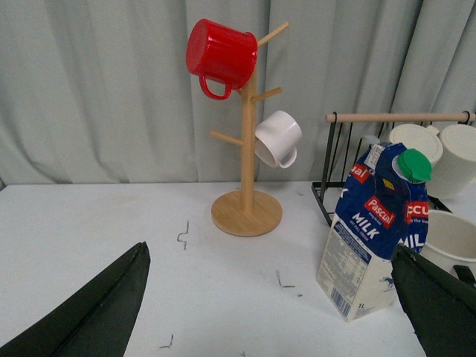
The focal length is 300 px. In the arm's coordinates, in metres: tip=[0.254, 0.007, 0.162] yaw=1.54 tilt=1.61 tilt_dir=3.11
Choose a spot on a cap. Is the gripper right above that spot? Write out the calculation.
Cap: at (413, 163)
Where the gripper would land: below the image
Offset right in the image ≈ 0.149 m
Offset up in the image ≈ 0.163 m
Image right, in the arm's axes = (cos(yaw), sin(yaw)) = (cos(1.54), sin(1.54)) = (0.031, 1.000)
Image up, in the arm's axes = (-sin(yaw), cos(yaw)) = (-1.000, 0.031)
Move = offset right · image right + offset up · image up = 0.149 · (0.031, 1.000) + 0.163 · (-1.000, 0.031) = (-0.158, 0.154) m
Goal = tip + move = (0.254, 0.007) + (-0.158, 0.154) = (0.096, 0.161) m
Length of the move = √((-0.158)² + 0.154²) = 0.221 m
Lined up (within 0.02 m)? 0.221 ≥ 0.02, so no
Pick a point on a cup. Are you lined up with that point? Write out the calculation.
Cup: at (278, 134)
Where the gripper would land: below the image
Offset right in the image ≈ 0.055 m
Offset up in the image ≈ 0.361 m
Image right, in the arm's axes = (cos(yaw), sin(yaw)) = (cos(1.54), sin(1.54)) = (0.031, 1.000)
Image up, in the arm's axes = (-sin(yaw), cos(yaw)) = (-1.000, 0.031)
Move = offset right · image right + offset up · image up = 0.055 · (0.031, 1.000) + 0.361 · (-1.000, 0.031) = (-0.359, 0.066) m
Goal = tip + move = (0.254, 0.007) + (-0.359, 0.066) = (-0.105, 0.073) m
Length of the move = √((-0.359)² + 0.066²) = 0.365 m
Lined up (within 0.02 m)? 0.365 ≥ 0.02, so no
